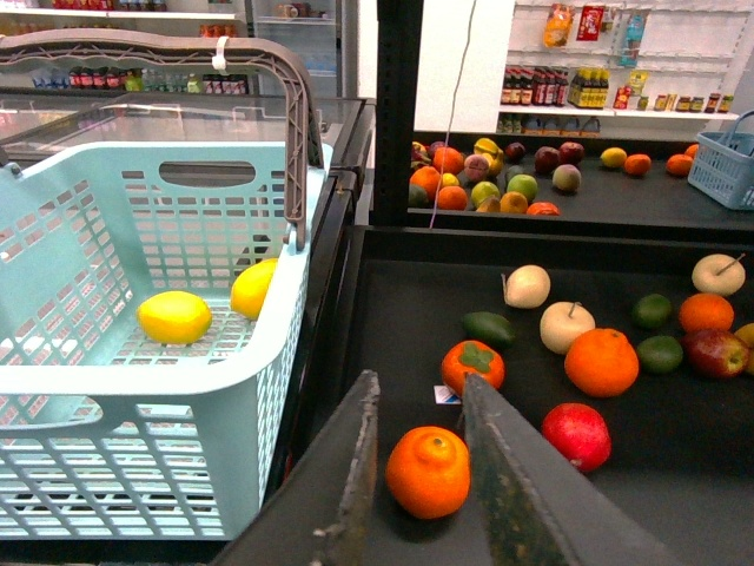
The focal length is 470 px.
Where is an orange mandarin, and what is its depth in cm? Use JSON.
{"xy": [427, 473], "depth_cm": 48.3}
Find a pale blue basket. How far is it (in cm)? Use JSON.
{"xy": [143, 390], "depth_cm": 19.0}
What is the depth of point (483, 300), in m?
0.879
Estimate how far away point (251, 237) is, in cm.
55.2
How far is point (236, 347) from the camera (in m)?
0.504
